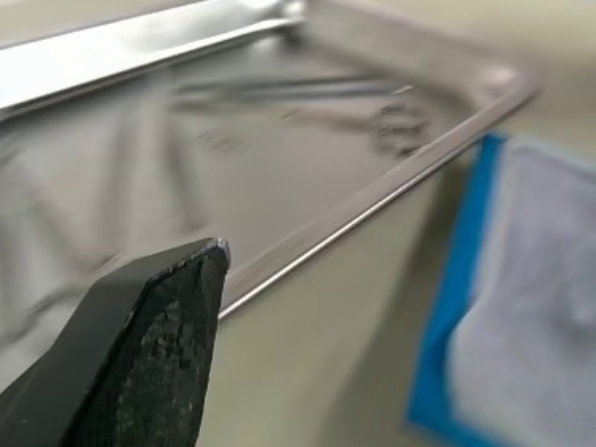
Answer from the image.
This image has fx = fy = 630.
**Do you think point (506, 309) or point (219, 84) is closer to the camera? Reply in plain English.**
Depth-wise, of point (506, 309) and point (219, 84), the nearer is point (506, 309).

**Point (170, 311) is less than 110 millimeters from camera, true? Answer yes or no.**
Yes.

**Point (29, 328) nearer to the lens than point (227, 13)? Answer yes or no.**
Yes.

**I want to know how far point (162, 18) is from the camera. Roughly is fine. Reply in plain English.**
Point (162, 18) sits 371 millimeters from the camera.

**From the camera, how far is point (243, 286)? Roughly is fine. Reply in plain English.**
Point (243, 286) is at a depth of 224 millimeters.

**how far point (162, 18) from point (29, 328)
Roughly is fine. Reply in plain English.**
The estimated distance from point (29, 328) to point (162, 18) is 219 millimeters.

